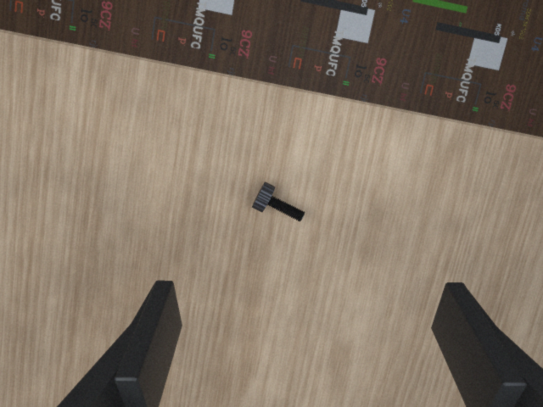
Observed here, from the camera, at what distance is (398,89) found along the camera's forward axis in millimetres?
997

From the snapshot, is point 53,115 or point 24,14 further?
point 24,14

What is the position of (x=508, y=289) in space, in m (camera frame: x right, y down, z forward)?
(0.173, 0.063, 0.260)

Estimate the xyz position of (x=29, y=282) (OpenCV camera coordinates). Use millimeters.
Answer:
(-171, 56, 252)

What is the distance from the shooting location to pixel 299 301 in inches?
10.16

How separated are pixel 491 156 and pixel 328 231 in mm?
122

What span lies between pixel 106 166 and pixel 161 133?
4.4 cm

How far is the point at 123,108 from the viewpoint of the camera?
23.4cm

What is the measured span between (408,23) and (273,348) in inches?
39.24

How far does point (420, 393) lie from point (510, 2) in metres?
1.114

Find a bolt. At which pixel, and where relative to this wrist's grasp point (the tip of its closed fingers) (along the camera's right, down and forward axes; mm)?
(275, 203), offset (-10, -37, 105)

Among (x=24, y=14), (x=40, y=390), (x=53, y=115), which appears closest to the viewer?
(x=53, y=115)

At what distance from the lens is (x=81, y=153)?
0.781 ft

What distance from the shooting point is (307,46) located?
3.195 feet

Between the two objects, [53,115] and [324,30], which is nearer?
[53,115]

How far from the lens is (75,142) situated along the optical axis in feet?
0.777

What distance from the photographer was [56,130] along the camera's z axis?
235 mm

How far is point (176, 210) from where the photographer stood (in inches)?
9.67
